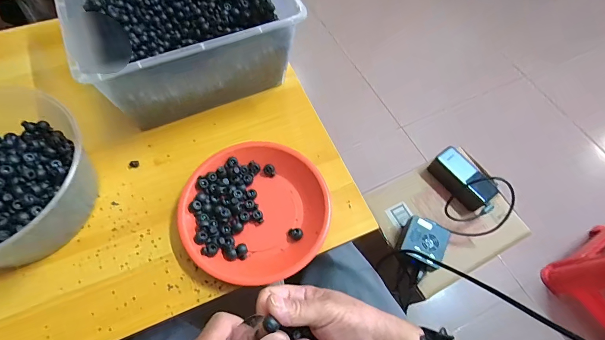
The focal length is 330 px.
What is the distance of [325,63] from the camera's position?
1628 millimetres

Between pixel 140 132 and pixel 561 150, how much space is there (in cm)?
139.0

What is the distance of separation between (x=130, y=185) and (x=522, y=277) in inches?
38.88

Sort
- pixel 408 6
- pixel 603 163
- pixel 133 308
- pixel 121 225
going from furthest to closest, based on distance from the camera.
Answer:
pixel 408 6 → pixel 603 163 → pixel 121 225 → pixel 133 308

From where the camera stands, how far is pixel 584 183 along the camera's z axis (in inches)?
46.99

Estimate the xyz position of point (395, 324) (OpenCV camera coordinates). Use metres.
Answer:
(0.094, 0.156, 0.331)

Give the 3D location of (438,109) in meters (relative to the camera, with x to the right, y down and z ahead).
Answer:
(0.759, -0.339, 1.838)

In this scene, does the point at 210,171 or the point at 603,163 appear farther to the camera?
the point at 603,163

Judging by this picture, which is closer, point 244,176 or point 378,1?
point 244,176

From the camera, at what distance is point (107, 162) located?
1.561 feet

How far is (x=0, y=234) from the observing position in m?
0.385

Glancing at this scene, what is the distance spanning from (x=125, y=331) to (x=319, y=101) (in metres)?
1.446

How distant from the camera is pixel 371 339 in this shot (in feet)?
1.043

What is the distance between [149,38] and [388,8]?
136.0 centimetres

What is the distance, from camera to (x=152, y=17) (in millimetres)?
550

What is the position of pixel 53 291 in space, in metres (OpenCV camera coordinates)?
(-0.304, 0.148, 0.402)

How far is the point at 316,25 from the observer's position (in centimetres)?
150.1

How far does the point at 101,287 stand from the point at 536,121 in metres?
1.476

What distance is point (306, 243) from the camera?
1.429 ft

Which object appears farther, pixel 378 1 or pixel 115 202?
pixel 378 1

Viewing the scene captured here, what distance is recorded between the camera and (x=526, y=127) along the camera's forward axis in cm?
133.7

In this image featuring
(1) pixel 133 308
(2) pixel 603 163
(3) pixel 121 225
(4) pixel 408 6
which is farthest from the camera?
(4) pixel 408 6

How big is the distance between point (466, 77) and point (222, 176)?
1592mm
